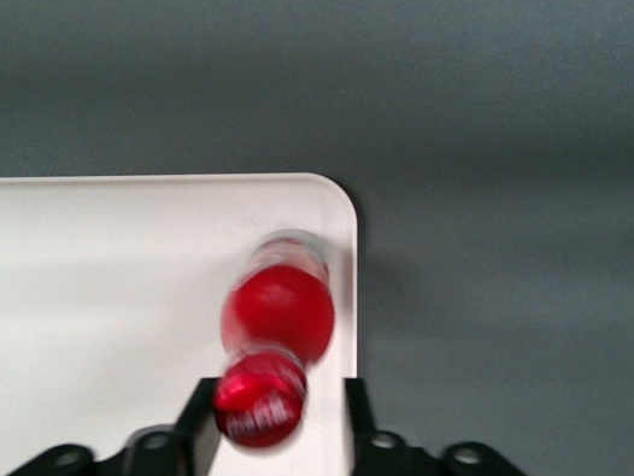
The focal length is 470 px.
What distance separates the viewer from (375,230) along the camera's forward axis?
0.311 m

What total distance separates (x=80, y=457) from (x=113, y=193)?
24.1 centimetres

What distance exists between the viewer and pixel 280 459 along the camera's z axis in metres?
0.322

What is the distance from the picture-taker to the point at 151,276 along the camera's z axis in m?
0.315

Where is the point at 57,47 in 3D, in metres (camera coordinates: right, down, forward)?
(-0.173, -0.127, 0.304)

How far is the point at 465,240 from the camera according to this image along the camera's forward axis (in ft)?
1.018

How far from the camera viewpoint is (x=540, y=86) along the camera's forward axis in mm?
301

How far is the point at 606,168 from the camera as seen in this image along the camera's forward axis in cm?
30.5

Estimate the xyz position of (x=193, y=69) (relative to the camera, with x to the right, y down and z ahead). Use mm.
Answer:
(-81, -111, 304)

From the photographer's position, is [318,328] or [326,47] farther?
[326,47]

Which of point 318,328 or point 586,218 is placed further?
point 586,218

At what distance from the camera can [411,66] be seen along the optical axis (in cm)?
30.1

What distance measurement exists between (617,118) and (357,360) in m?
0.232

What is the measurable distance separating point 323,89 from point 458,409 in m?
0.235

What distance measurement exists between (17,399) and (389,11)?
1.218 ft

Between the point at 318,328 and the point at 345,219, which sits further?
the point at 345,219

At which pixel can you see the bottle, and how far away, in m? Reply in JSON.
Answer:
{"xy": [275, 316], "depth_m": 0.175}

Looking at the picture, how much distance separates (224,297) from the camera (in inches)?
12.37
